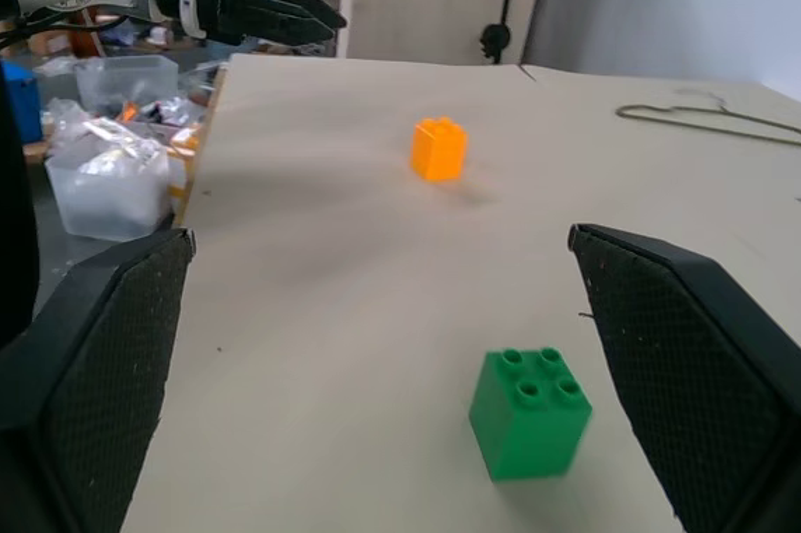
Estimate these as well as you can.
Input: Does the green cube at <531, 410> fit in 7 cm of space side to side?
Output: yep
